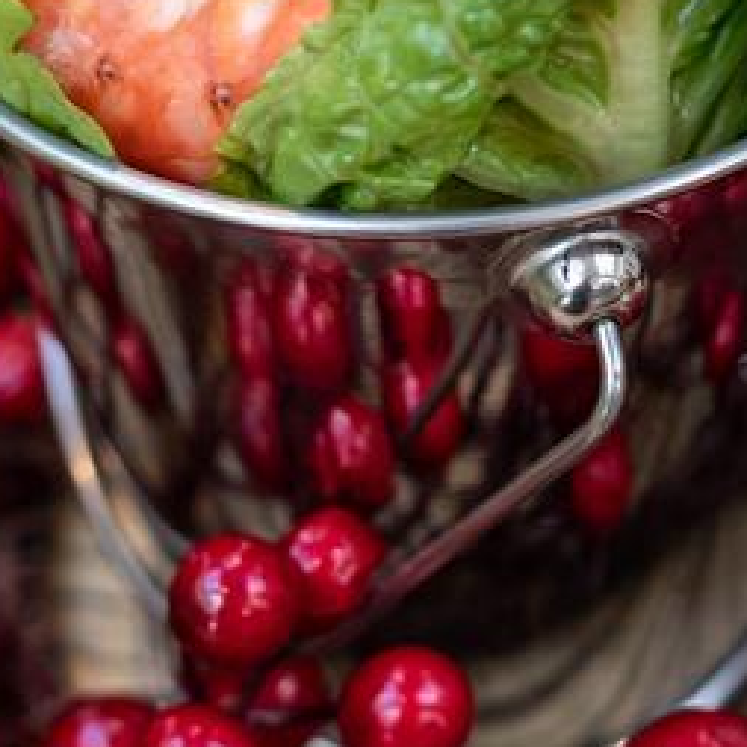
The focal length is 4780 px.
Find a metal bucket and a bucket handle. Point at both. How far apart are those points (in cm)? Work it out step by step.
Metal bucket: at (503, 394), depth: about 39.4 cm
Bucket handle: at (550, 293), depth: about 37.8 cm
Gap in the image plane: about 1.0 cm
Depth gap = 39.4 - 37.8 = 1.6 cm
Straight-line distance = sqrt(gap in the image plane^2 + depth gap^2) = sqrt(1.0^2 + 1.6^2) = 1.9 cm
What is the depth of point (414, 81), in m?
0.369
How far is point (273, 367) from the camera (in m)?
0.395
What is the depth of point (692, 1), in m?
0.388
